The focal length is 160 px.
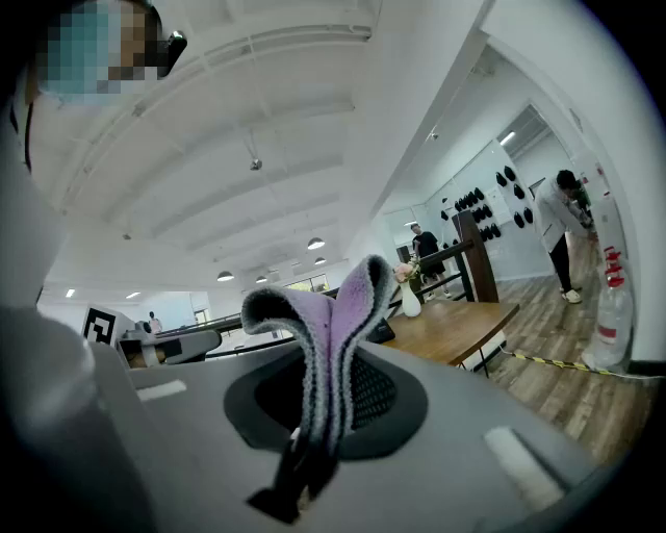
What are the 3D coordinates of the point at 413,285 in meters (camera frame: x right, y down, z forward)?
(1.492, 0.363, 2.632)

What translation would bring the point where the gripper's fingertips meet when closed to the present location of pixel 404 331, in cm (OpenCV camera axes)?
(45.2, 34.6, 75.6)

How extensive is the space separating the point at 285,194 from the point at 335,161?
1708 millimetres

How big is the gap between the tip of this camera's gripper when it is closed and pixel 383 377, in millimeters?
55

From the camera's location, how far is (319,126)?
2.659m

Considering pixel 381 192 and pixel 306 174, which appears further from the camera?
pixel 306 174

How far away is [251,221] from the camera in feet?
15.934

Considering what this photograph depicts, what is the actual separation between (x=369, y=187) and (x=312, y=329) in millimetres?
3494

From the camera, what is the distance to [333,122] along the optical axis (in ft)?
8.610

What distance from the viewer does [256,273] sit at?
273.43 inches

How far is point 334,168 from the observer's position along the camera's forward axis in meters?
3.974

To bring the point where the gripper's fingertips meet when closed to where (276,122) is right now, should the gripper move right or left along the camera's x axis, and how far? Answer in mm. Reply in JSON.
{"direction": "left", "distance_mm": 1030}

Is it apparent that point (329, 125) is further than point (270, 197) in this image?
No

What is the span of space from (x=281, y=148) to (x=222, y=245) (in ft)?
13.999

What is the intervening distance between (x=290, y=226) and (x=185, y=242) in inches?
156.75

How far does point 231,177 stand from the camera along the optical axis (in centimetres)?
323.8

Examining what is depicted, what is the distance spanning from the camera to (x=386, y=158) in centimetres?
216.3

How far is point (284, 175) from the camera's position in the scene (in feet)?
12.404

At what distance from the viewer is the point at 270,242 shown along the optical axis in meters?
6.006

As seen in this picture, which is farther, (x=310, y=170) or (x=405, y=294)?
(x=310, y=170)

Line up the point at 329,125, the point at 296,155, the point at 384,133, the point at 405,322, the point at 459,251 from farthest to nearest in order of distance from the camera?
the point at 296,155 > the point at 329,125 > the point at 384,133 > the point at 459,251 > the point at 405,322

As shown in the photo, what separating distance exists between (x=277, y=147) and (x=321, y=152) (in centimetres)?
106.5

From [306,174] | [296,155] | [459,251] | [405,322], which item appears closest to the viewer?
[405,322]

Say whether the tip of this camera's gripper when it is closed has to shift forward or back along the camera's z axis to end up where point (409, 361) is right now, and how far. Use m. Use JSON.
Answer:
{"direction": "back", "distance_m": 0.038}

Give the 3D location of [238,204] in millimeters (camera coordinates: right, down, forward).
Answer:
(-2703, -1799, 4086)

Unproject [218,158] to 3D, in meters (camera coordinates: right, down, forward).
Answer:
(-2.438, -2.315, 2.586)

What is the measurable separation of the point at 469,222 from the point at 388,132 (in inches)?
67.53
